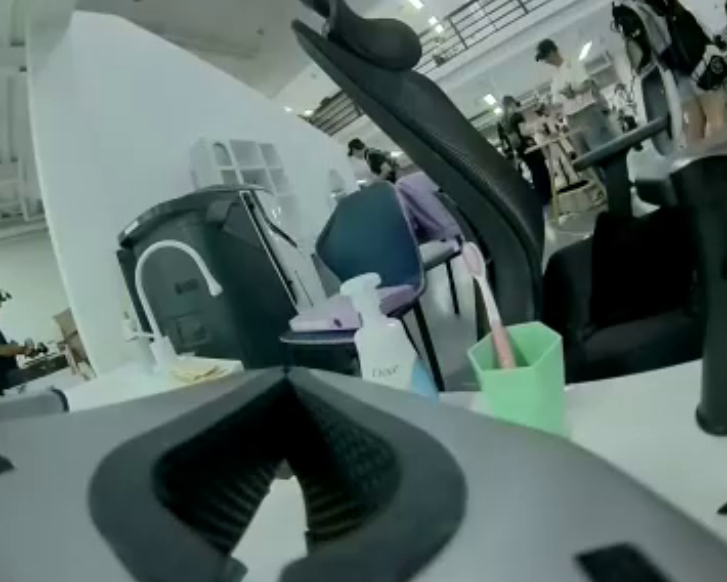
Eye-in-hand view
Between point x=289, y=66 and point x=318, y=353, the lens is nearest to point x=318, y=353.
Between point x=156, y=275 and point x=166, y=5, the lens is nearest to point x=156, y=275.
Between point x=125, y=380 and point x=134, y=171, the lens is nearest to point x=125, y=380.
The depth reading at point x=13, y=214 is 2.16 meters.
